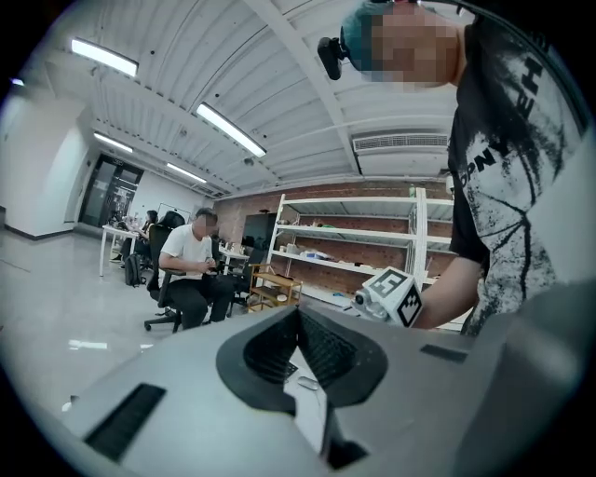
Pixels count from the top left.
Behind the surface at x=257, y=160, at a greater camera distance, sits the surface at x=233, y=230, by 138 centimetres.
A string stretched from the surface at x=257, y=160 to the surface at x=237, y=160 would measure 49 centimetres.
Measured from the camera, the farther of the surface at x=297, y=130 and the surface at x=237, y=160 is the surface at x=237, y=160.
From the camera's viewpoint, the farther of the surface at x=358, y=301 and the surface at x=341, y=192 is the surface at x=341, y=192.
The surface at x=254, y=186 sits 442 centimetres from the camera.
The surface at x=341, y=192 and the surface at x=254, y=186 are 303 centimetres apart.
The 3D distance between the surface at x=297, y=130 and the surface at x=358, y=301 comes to 249 centimetres.
